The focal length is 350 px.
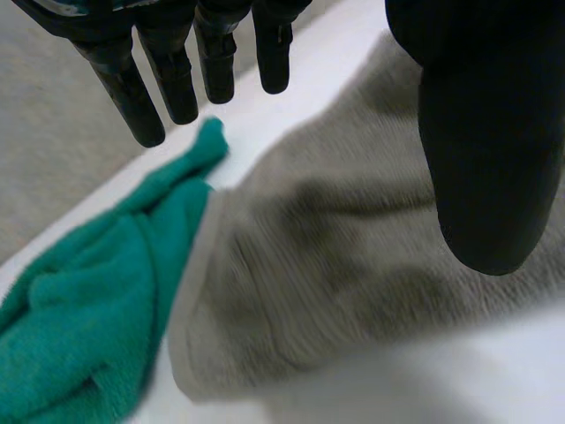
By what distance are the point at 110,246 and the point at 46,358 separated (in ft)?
0.332

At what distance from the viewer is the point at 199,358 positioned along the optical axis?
8.14 inches

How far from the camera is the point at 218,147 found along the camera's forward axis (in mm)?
392

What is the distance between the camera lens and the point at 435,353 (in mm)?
149

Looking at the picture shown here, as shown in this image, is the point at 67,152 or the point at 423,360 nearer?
the point at 423,360

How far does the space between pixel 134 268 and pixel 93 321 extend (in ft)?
0.166

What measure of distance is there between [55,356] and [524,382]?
0.782 feet

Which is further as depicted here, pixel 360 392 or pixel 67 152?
pixel 67 152

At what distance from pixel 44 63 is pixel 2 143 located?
0.459ft

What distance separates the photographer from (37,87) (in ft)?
1.731

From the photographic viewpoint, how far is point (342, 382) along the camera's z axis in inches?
6.34

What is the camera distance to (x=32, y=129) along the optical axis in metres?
0.542

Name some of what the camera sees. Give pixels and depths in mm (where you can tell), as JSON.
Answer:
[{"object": "green towel", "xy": [98, 292], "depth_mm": 260}, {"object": "grey towel", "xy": [353, 275]}]

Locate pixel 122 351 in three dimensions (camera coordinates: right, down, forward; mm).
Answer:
(-95, 81, 204)

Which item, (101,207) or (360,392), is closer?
(360,392)

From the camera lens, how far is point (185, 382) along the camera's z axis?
20.3cm

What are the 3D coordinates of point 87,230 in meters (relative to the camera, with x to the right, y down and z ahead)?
(-0.176, 0.014, 0.309)

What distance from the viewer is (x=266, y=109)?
462 mm
